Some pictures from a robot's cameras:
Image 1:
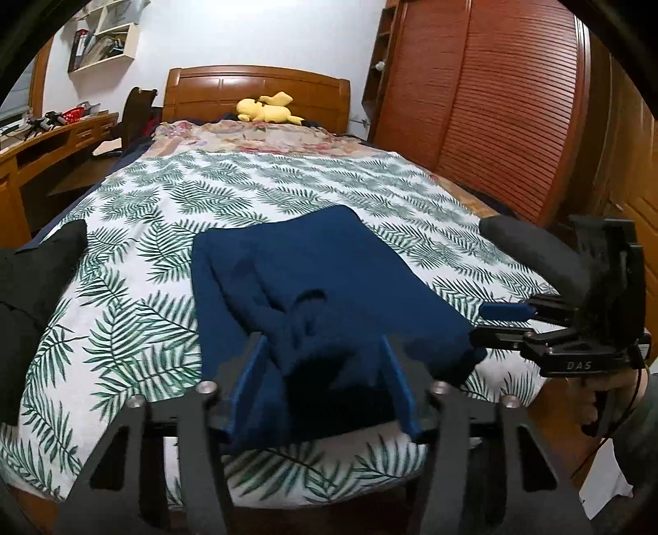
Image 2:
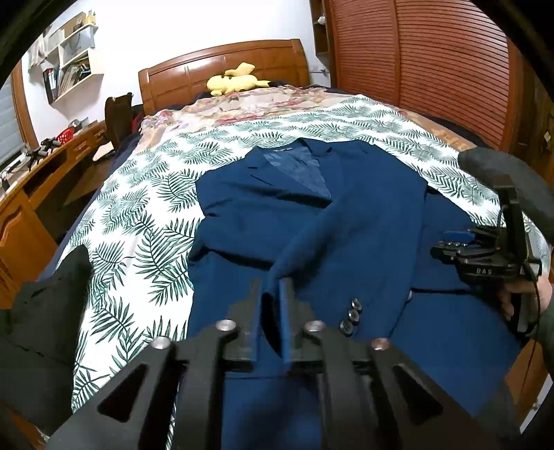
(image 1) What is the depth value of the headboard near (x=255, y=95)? Roughly 141 centimetres from the viewpoint.
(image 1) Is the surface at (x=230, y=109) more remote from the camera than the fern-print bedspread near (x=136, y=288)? Yes
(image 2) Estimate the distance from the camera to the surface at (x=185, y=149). Roughly 62 centimetres from the viewpoint.
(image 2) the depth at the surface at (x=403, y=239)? Estimated at 26 centimetres.
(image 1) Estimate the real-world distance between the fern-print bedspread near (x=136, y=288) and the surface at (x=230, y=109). It's about 169 centimetres.
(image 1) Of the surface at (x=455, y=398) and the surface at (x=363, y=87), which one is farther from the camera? The surface at (x=363, y=87) is deeper.
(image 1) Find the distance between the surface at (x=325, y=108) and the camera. I'd estimate 165 centimetres.
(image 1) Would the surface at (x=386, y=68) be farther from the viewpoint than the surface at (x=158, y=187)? Yes
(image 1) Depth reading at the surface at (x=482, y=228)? Somewhere near 60 centimetres.
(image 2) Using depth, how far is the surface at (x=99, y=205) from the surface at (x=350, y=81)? roughly 162 centimetres
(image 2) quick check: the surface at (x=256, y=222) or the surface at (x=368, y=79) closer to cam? Pretty sure it's the surface at (x=256, y=222).
